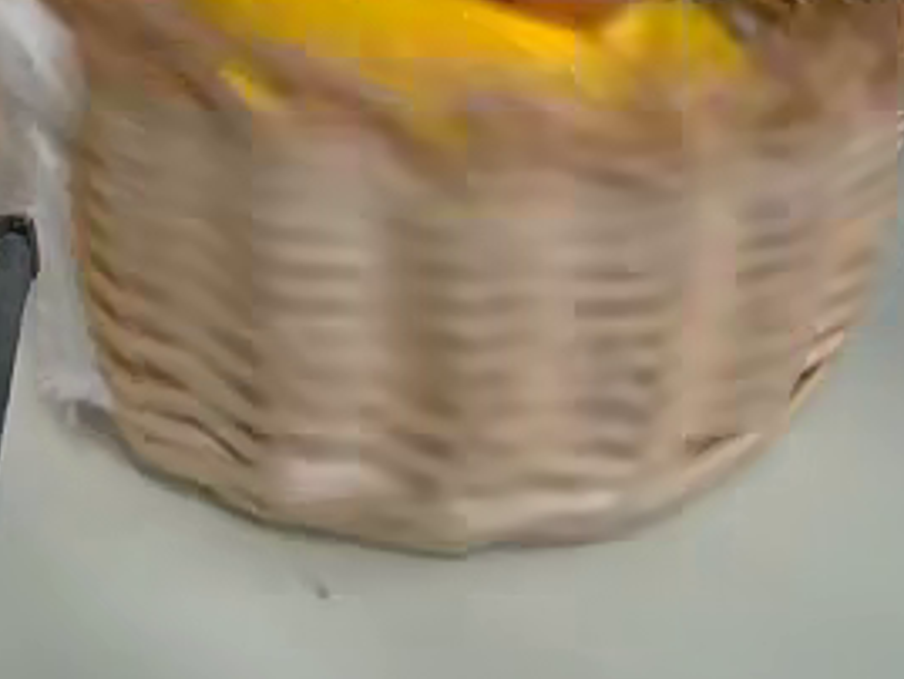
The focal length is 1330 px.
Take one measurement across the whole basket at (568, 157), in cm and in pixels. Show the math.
Actual size ~ 15.7 cm
Edges: (73, 142), (896, 168)
Size in the image = sqrt((896 - 73)**2 + (168 - 142)**2) = 823 px
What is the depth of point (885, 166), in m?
0.26
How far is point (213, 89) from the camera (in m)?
0.21
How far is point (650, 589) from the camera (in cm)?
25.1
